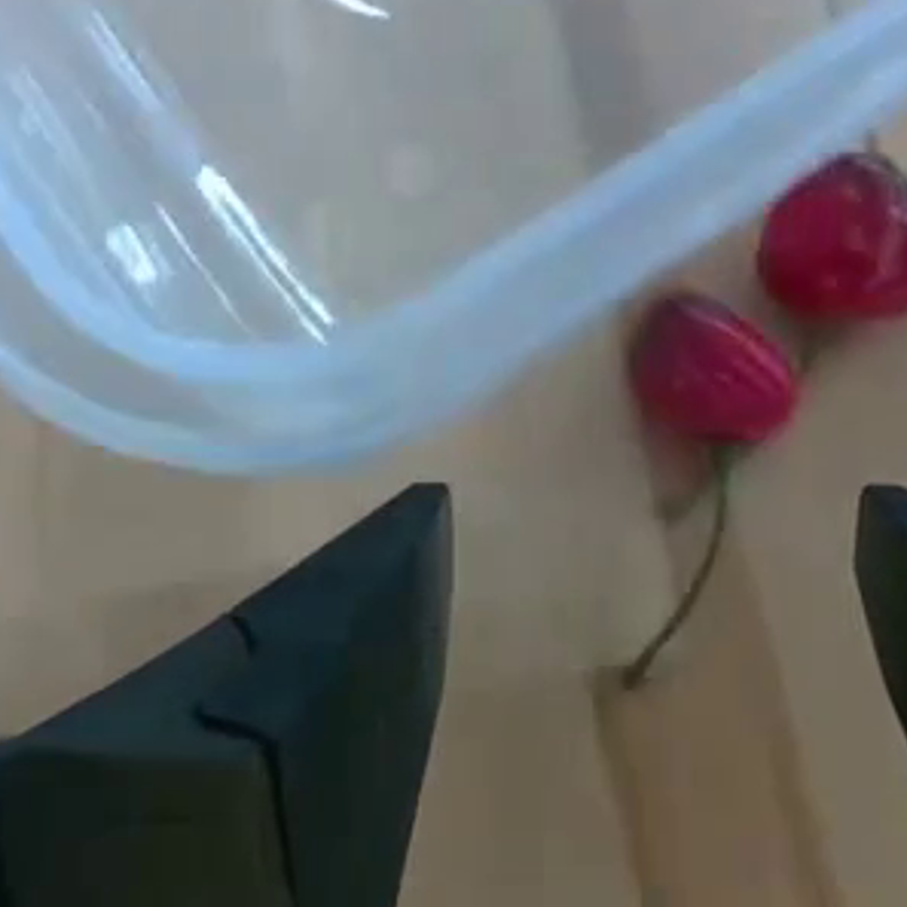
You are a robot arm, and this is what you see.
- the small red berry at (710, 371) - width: 2.3 centimetres
